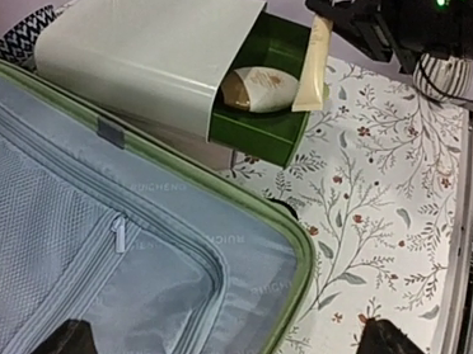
Operator: If the goal is to get the cream tube nearer the photo's vertical midline, should I tap its left or right side?
Robot: right
Operator: Turn this photo upside down. Is the cream tube then to the right or left of the gripper?
Robot: left
